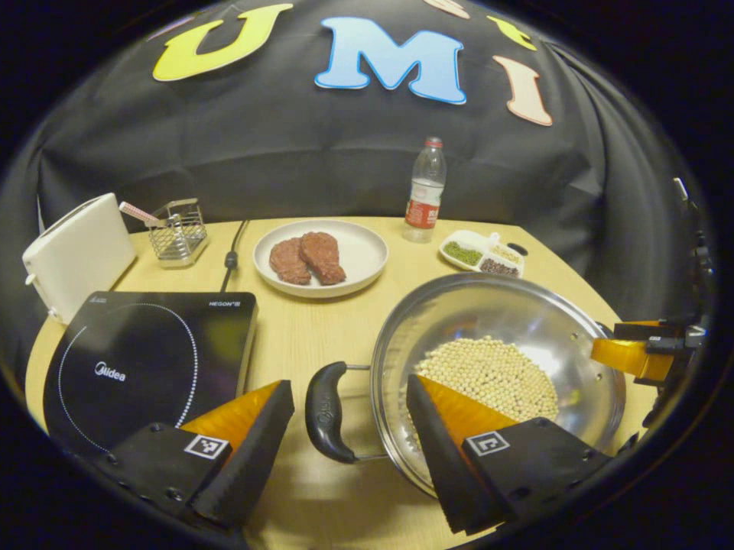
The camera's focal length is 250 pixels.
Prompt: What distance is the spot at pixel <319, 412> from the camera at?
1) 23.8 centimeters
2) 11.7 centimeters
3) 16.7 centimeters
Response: 2)

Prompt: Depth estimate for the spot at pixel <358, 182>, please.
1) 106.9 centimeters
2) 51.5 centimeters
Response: 2)

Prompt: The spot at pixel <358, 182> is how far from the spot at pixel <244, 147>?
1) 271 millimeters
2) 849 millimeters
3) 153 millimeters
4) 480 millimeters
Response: 1)

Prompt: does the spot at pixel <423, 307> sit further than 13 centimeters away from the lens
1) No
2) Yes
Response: 2)

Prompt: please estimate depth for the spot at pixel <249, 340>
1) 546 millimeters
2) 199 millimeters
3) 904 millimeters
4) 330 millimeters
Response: 2)

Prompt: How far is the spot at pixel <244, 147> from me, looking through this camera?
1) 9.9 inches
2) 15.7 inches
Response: 2)

